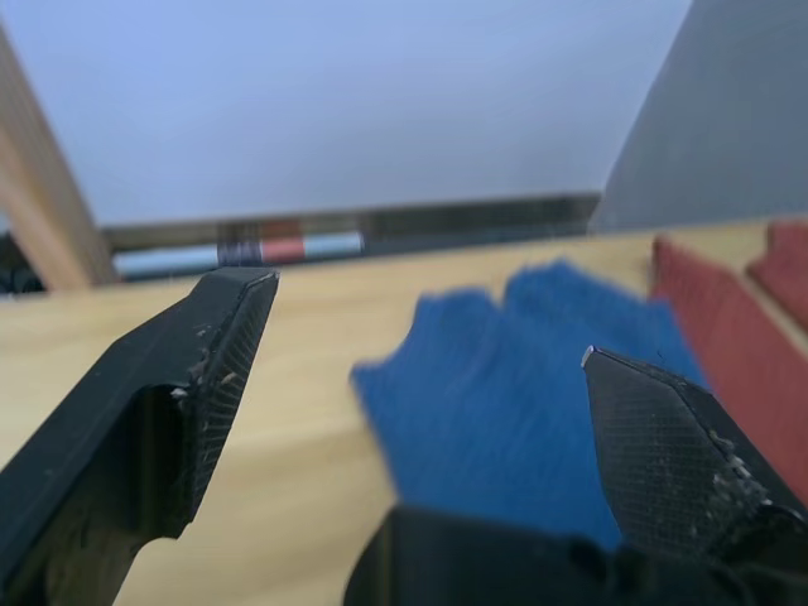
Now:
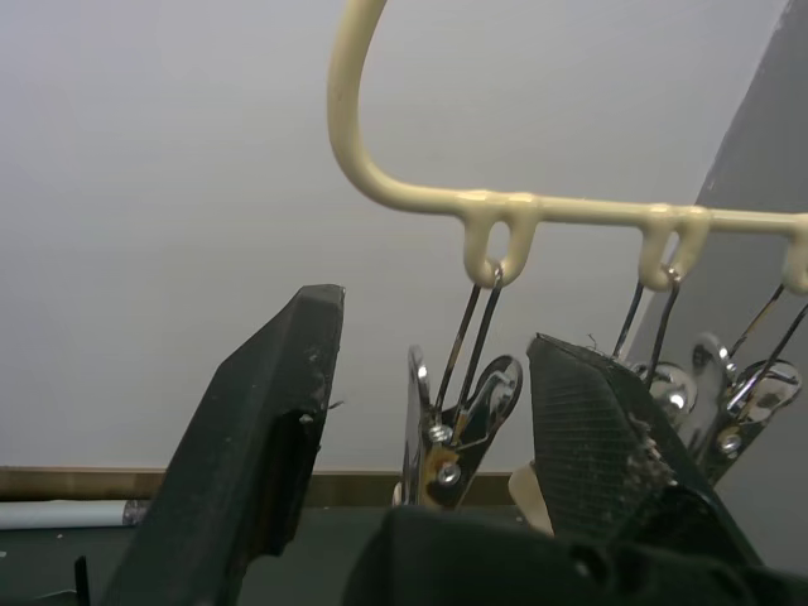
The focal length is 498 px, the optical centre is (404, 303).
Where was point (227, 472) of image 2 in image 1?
on the gripper
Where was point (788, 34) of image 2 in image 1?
out of view
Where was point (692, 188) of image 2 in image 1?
out of view
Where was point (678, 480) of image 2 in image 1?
on the gripper
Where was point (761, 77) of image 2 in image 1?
out of view
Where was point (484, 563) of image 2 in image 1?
on the gripper
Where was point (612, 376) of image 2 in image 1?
on the gripper
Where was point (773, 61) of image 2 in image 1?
out of view
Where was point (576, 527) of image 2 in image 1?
on the gripper
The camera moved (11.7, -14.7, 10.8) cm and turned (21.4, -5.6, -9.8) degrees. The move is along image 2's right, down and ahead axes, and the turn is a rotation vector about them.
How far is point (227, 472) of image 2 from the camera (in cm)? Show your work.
In image 1: it moves with the camera, so can't triangulate
Depth by eye ≈ 5.7 cm
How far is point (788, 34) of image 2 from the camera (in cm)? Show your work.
In image 1: out of view, so can't triangulate
Depth by eye ≈ 73.9 cm
